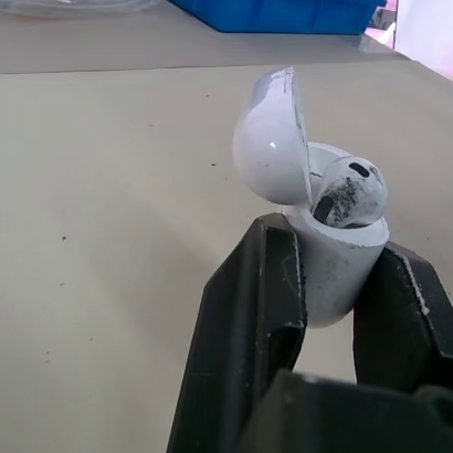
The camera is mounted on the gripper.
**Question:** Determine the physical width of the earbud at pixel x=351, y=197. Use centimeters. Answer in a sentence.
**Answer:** The earbud at pixel x=351, y=197 measures 1.3 centimetres across.

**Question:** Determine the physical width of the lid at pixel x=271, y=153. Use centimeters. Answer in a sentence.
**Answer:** The lid at pixel x=271, y=153 measures 1.3 centimetres across.

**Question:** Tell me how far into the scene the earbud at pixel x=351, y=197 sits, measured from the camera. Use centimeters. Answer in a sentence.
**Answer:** Along the camera's viewing axis, the earbud at pixel x=351, y=197 is 7.8 centimetres out.

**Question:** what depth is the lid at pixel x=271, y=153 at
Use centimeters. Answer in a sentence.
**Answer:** The range from the camera to the lid at pixel x=271, y=153 is 7.6 centimetres.

